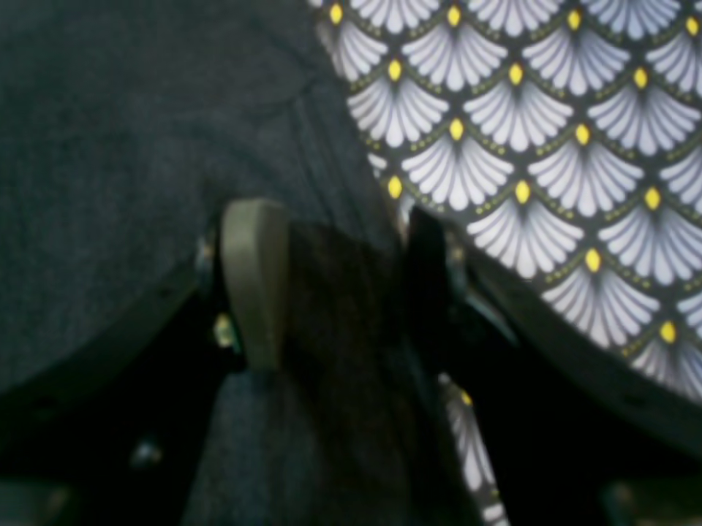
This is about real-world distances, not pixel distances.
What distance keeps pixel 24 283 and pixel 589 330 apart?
6.43 inches

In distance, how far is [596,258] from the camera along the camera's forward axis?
0.118 metres

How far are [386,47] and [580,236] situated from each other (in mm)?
85

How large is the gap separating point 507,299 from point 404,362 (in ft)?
0.119

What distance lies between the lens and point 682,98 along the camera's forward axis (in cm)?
12.6

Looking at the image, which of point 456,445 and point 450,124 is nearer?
point 456,445

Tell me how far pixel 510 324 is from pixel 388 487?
58 mm

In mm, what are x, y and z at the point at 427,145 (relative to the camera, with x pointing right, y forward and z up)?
(24, 125, 37)

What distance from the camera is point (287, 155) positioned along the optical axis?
0.125 meters

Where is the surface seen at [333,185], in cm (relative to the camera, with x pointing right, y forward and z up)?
(-0.6, 12.2, 2.4)

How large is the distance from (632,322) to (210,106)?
0.143 m

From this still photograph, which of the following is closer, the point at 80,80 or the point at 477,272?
the point at 477,272

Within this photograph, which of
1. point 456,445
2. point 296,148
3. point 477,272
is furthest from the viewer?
point 296,148

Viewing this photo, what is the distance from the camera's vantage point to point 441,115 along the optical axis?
0.126 metres

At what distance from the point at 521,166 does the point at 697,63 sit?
0.222ft

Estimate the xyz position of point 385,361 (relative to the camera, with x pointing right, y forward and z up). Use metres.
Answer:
(0.009, 0.103, -0.026)

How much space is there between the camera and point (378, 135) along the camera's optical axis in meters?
0.125

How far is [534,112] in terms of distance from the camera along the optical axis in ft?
0.413

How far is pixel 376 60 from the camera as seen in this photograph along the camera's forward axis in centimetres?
12.9

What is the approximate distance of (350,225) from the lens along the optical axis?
0.394ft

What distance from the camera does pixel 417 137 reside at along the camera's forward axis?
125 mm

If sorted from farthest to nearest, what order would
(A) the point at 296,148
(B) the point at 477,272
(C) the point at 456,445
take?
(A) the point at 296,148 → (C) the point at 456,445 → (B) the point at 477,272
